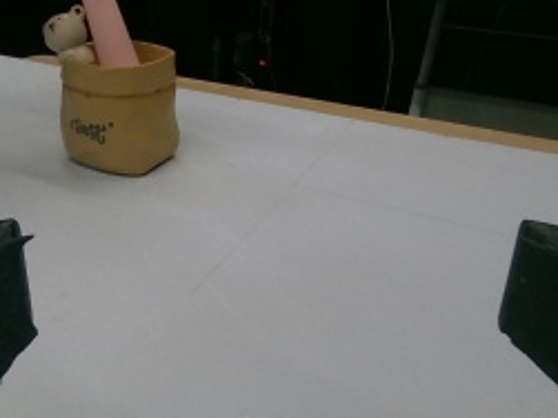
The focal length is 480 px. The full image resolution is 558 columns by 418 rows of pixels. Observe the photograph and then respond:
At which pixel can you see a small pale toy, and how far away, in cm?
(65, 30), 29.3 cm

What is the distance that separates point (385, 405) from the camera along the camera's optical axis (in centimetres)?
18.1

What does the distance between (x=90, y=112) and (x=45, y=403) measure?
19.7cm

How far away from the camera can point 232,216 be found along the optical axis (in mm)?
291

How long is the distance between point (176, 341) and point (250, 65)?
1.952 m

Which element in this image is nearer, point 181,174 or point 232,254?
point 232,254

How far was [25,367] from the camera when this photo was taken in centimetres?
17.9

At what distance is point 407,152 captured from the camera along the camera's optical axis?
1.287 ft

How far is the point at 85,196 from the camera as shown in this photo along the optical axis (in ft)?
0.982

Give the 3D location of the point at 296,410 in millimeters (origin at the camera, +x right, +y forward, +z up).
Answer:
(6, 176, -73)

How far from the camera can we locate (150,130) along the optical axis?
0.319 meters

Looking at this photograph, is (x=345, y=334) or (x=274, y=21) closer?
(x=345, y=334)

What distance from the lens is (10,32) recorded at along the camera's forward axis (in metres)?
1.334

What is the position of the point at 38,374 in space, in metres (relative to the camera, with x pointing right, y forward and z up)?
(-0.094, 0.177, -0.065)

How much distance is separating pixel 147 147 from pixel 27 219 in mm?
92

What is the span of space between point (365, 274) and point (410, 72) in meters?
1.547

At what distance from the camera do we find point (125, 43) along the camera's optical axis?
313mm

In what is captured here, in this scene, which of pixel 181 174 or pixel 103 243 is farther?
pixel 181 174
